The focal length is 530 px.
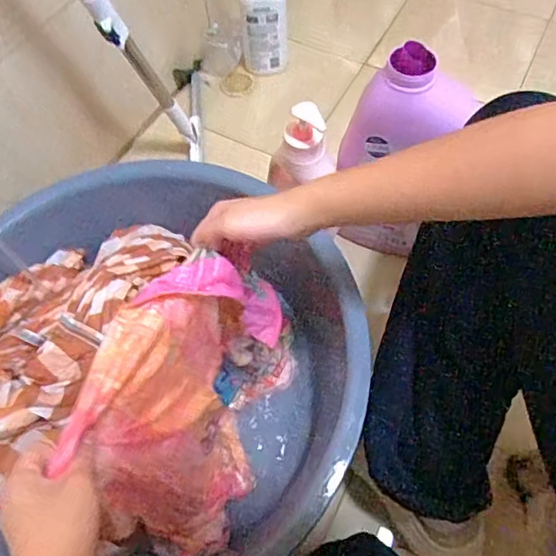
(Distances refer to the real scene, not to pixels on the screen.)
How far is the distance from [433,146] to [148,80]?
1.693 ft

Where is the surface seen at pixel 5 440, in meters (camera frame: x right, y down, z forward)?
(-0.307, 0.181, 0.611)

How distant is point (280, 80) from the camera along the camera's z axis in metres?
1.011

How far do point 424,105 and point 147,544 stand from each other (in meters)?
0.580

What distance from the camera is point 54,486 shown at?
37.3 cm

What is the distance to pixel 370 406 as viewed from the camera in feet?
1.896

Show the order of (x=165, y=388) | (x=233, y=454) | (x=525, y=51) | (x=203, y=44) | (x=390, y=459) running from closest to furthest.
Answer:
(x=165, y=388) → (x=390, y=459) → (x=233, y=454) → (x=203, y=44) → (x=525, y=51)

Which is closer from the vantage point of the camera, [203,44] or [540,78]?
[203,44]

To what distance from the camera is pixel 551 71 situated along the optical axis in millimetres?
1189

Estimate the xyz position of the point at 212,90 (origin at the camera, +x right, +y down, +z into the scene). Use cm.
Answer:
(-13.0, -37.1, 101.8)

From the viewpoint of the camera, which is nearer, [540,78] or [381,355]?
[381,355]

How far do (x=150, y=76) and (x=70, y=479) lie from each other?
1.861 feet

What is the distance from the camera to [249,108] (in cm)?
104.5

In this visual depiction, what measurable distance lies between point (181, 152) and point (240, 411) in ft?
1.614

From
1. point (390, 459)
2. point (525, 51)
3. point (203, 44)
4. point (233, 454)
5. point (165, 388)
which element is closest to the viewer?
point (165, 388)

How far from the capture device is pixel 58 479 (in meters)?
0.380

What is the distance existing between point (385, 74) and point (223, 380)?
426 millimetres

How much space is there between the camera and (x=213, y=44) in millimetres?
975

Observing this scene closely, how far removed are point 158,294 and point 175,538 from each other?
322 millimetres

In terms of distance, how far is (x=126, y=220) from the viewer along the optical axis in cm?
72.8

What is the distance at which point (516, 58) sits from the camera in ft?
3.851

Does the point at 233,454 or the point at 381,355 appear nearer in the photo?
the point at 381,355

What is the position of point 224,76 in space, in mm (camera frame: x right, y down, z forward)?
(-103, -395, 1001)
